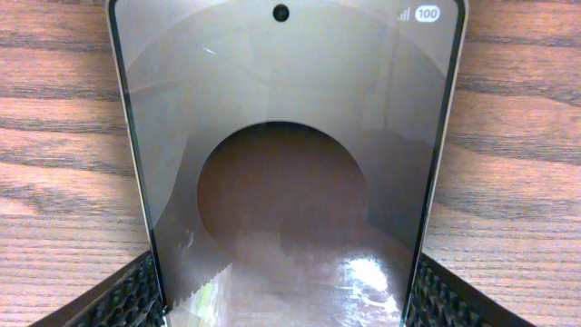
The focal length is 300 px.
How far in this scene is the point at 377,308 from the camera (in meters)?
0.093

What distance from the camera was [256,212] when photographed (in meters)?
0.082

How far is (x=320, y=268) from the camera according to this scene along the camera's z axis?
0.290ft

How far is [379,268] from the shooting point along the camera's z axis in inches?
3.46

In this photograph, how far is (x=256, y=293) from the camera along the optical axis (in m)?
0.092

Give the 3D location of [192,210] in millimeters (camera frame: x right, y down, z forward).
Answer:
(-28, 13, 82)

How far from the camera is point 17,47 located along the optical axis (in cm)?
7.4

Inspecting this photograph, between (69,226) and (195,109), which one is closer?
(195,109)

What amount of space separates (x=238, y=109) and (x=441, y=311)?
0.069 metres

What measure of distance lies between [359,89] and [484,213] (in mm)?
57

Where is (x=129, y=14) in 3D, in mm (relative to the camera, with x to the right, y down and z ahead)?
(-36, -33, 64)

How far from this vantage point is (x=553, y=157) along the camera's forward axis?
0.269ft

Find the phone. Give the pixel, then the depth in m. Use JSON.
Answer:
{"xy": [286, 136], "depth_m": 0.074}

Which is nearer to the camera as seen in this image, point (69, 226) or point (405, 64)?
point (405, 64)

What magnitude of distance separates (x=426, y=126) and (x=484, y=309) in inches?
1.63

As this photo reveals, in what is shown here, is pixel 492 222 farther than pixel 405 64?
Yes

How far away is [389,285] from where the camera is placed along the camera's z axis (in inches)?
3.54

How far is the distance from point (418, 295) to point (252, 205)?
0.053m
